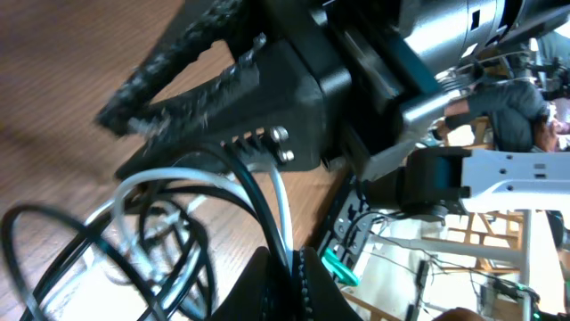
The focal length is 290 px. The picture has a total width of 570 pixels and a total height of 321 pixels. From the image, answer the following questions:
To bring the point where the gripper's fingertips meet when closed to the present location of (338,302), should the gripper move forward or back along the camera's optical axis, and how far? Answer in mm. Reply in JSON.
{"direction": "back", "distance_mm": 34}

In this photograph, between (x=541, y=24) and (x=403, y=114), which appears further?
(x=541, y=24)

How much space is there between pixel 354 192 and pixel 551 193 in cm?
21.7

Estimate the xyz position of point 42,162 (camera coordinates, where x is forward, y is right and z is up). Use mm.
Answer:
(213, -182, -1)

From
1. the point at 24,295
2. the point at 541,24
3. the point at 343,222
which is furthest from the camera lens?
the point at 343,222

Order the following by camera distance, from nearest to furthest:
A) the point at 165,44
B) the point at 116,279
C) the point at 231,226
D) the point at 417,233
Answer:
the point at 165,44, the point at 116,279, the point at 231,226, the point at 417,233

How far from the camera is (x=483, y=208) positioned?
313 millimetres

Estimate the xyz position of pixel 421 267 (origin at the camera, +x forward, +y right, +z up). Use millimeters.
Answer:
(2513, 1178, -926)

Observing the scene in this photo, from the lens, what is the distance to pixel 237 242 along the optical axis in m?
0.32

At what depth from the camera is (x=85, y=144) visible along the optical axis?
0.23 meters

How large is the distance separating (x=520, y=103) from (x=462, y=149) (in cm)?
165.8

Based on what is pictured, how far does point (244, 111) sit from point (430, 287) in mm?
2913

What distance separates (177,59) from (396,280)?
250.0cm

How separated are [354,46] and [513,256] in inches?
75.79

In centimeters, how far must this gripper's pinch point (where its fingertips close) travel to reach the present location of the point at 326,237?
30.8

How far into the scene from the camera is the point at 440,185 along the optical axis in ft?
1.07

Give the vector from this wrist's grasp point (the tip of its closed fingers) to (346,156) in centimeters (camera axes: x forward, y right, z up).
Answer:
(1.8, 2.4, 3.5)

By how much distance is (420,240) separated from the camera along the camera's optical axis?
2.03 m

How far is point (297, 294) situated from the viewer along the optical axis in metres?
0.08

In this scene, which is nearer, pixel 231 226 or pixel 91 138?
pixel 91 138

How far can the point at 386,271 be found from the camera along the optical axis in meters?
2.16

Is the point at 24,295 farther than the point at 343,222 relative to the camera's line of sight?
No

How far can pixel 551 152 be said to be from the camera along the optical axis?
0.28m

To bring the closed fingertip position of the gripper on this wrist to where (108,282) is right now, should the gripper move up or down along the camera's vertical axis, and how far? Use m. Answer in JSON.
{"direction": "down", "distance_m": 0.065}

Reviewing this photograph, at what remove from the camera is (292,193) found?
15.08 inches

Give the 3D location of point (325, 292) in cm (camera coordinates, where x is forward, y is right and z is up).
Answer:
(6.5, 0.9, -2.9)

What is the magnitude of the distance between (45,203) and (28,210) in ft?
0.04
